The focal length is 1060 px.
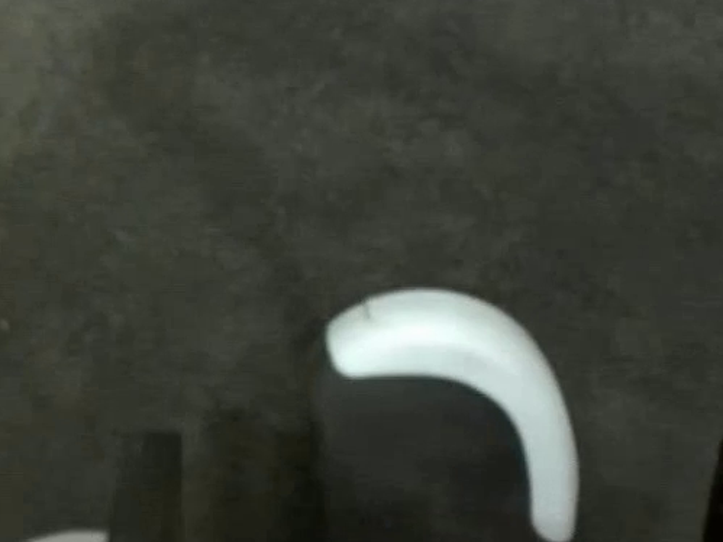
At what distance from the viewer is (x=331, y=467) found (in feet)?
0.584

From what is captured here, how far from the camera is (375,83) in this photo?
6.30 inches

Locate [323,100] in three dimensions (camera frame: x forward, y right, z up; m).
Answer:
(0.160, -0.006, 0.025)

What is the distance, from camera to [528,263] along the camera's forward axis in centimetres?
16.8

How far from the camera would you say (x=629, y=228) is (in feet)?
0.547

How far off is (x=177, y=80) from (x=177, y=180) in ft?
0.049

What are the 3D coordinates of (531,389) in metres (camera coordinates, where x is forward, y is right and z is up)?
(0.171, 0.027, -0.019)

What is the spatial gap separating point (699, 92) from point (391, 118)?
0.044 m

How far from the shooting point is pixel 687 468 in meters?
0.178

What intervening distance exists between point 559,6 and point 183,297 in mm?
71

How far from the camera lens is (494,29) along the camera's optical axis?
0.158 metres

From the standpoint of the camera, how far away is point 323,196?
0.540 ft

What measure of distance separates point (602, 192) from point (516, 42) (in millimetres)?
26

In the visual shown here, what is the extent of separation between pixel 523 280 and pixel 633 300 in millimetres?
17

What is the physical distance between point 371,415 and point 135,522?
2.30 inches

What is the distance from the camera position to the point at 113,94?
0.160 m

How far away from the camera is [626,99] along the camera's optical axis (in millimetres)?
161

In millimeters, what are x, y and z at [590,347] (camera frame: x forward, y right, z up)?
(172, 36, -12)
